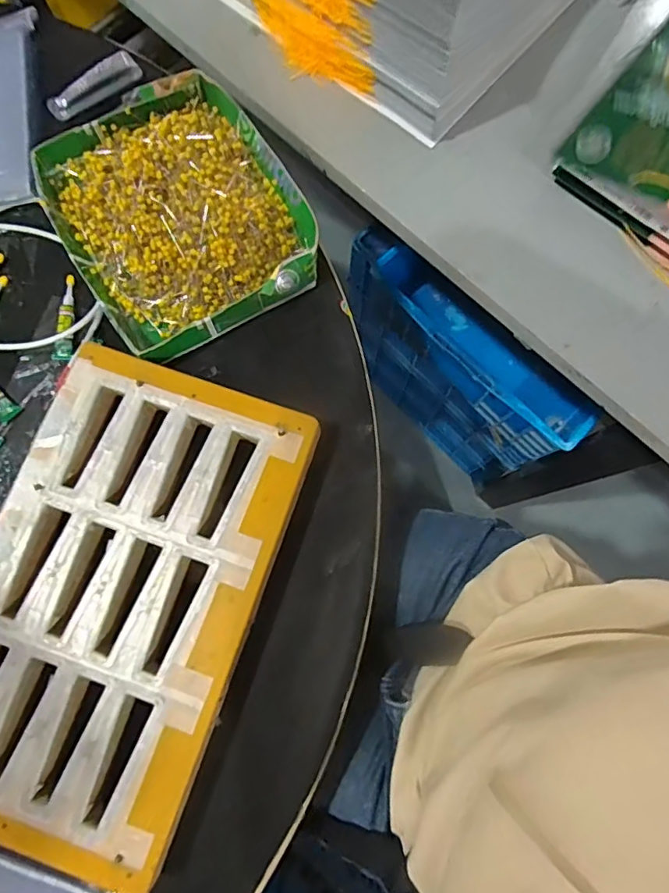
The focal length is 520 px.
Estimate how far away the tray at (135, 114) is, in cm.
51.2
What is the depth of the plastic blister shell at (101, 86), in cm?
57.2
